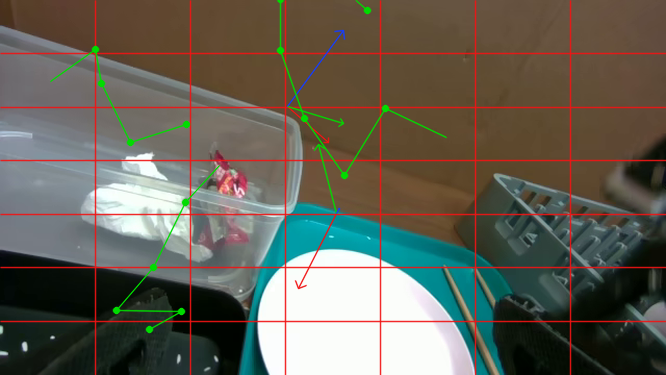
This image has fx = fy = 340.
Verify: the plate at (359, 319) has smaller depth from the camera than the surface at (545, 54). Yep
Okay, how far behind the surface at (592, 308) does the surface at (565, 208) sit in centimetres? 37.6 cm
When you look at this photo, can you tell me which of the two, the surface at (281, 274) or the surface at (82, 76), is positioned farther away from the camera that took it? The surface at (82, 76)
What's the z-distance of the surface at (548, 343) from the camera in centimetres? 7.3 cm
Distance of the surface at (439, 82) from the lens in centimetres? 56.8 cm
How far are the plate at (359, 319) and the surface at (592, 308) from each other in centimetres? 17.3 cm
